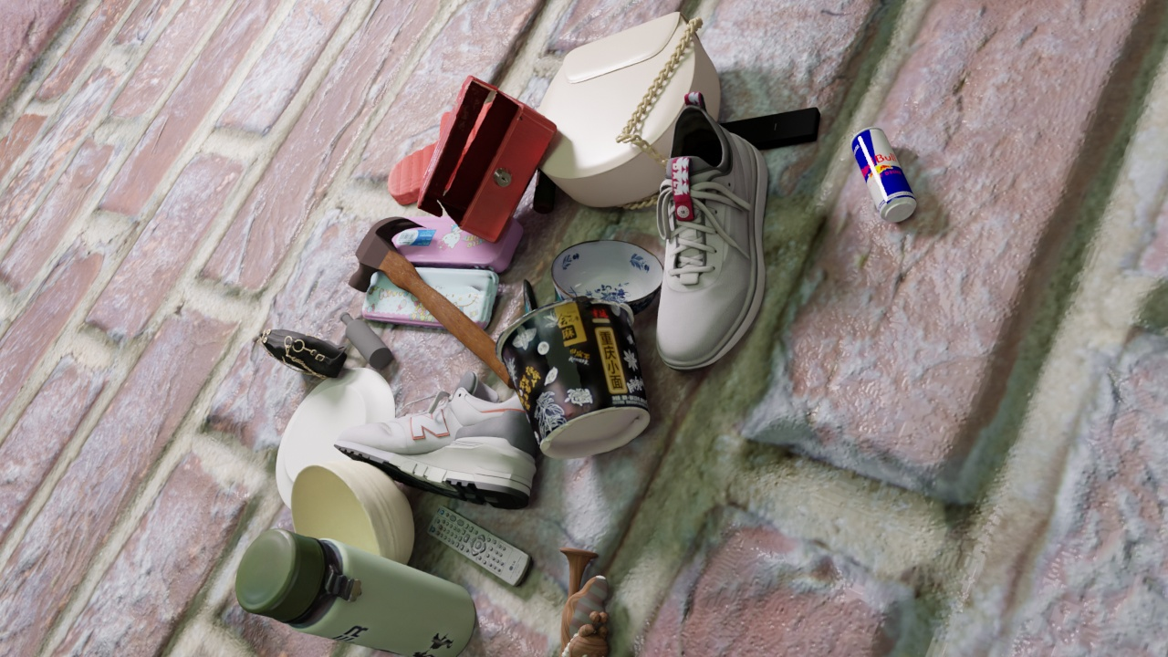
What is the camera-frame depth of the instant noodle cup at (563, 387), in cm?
78.0
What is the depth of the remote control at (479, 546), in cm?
82.3
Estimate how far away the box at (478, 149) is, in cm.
95.2
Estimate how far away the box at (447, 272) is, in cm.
103.2
